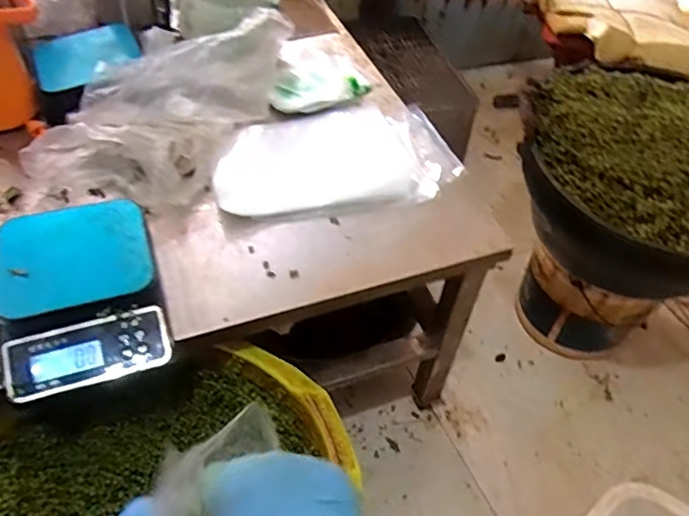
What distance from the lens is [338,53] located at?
98.2 cm

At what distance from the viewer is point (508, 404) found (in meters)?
1.083

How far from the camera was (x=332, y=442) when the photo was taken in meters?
0.595

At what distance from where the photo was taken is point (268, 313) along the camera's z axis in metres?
0.647

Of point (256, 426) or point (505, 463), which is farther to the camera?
point (505, 463)

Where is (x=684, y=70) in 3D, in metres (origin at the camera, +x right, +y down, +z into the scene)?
(0.853, -0.470, 1.422)

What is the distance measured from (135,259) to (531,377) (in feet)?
2.670

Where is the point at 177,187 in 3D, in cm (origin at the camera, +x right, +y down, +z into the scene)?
(-22.0, -9.3, 77.0)

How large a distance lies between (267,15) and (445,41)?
3.528 feet

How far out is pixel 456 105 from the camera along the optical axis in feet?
4.561

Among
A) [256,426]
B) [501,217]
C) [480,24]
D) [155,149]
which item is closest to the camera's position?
[256,426]

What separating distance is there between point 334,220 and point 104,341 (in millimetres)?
304

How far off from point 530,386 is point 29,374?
2.860ft

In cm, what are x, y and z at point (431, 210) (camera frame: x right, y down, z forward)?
(11.6, -6.3, 76.3)

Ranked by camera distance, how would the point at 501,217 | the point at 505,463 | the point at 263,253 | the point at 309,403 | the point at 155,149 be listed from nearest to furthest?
the point at 309,403
the point at 263,253
the point at 155,149
the point at 505,463
the point at 501,217

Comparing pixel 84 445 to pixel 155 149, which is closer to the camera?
pixel 84 445

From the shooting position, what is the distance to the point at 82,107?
2.562 ft

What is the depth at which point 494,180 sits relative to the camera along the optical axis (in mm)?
1486

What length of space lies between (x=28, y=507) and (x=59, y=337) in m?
0.163

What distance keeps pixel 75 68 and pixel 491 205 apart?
942 mm

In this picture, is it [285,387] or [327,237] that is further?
[327,237]

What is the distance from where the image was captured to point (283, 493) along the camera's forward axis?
0.984ft

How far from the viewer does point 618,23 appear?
1339 millimetres
